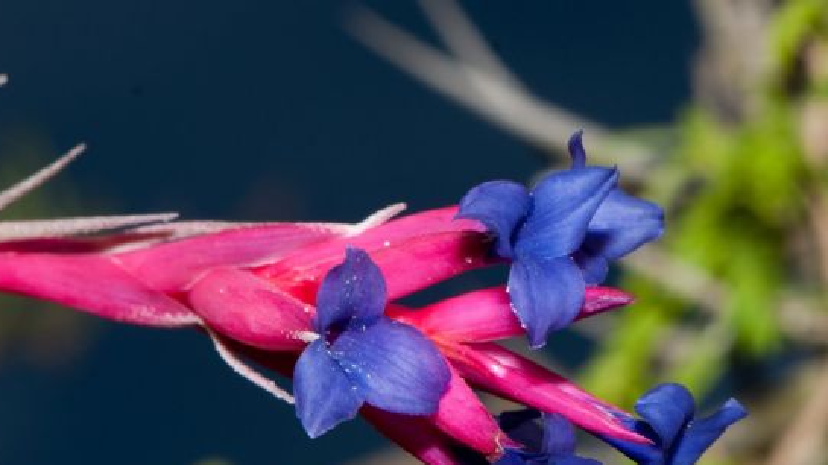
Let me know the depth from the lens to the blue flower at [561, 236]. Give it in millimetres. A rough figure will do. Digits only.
213

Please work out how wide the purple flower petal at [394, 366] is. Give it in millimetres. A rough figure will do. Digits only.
8

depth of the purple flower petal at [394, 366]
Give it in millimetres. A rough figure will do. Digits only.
208

